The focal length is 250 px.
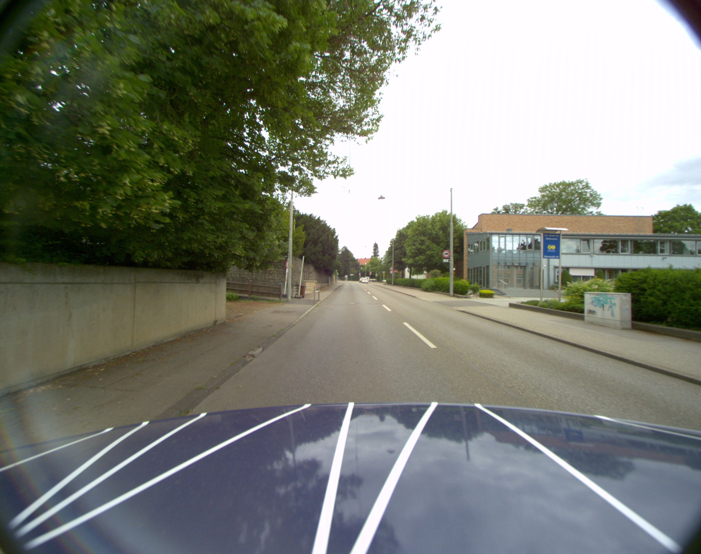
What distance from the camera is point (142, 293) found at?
15.2ft

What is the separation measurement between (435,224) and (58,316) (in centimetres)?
3490

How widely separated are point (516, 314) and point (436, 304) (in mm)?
4868

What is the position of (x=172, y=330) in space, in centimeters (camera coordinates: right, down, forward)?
(-398, 113, 545)

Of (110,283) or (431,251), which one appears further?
(431,251)

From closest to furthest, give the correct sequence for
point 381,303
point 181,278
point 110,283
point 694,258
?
point 110,283 → point 181,278 → point 381,303 → point 694,258

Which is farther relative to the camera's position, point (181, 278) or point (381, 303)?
point (381, 303)

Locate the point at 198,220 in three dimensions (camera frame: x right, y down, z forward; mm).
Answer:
(-2476, -952, 3970)

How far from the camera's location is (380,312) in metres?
11.0

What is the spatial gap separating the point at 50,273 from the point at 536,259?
1237 inches

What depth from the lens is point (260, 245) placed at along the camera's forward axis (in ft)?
18.8

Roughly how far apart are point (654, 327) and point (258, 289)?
16356 mm

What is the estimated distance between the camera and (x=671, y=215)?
1486 inches

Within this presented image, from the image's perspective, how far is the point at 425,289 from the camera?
27589 millimetres

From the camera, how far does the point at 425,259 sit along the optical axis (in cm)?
3324

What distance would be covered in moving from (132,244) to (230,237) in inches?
54.1

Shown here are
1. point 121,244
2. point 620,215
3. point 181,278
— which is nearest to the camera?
point 121,244

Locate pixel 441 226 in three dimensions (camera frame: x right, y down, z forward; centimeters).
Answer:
(1269, -754, 3496)

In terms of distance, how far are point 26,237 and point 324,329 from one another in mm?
6381

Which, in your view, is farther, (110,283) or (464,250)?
(464,250)

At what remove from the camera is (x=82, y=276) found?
11.9 feet

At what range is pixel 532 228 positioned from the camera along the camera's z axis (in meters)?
29.9

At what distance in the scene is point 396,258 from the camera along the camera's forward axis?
4804cm
